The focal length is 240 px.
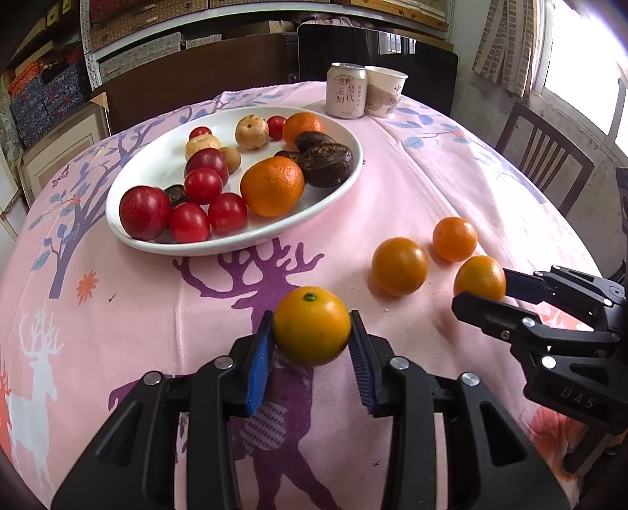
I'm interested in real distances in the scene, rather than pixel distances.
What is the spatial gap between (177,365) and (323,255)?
0.123 metres

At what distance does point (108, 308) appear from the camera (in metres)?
0.135

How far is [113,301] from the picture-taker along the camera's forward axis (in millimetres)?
139

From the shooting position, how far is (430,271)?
167 mm

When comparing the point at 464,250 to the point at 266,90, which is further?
the point at 266,90

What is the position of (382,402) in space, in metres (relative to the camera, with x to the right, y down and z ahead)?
(0.023, 0.045, 0.064)

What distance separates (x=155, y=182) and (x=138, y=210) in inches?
4.87

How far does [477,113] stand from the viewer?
39.78 inches

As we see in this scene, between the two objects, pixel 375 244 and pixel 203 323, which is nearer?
pixel 203 323

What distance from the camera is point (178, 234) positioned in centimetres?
14.5

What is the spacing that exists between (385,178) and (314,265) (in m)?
0.136

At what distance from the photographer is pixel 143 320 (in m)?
0.133

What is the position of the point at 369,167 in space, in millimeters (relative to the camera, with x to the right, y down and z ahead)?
(65, -99, 245)

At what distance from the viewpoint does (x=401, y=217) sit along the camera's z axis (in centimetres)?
20.0

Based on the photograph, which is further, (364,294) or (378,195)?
(378,195)

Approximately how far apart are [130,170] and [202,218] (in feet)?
0.499

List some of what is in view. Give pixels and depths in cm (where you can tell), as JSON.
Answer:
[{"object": "white oval plate", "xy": [236, 246], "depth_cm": 14.0}, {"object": "wooden chair", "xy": [546, 157]}, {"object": "yellow-orange citrus fruit", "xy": [311, 332], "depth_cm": 9.6}]

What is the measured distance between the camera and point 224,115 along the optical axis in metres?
0.275
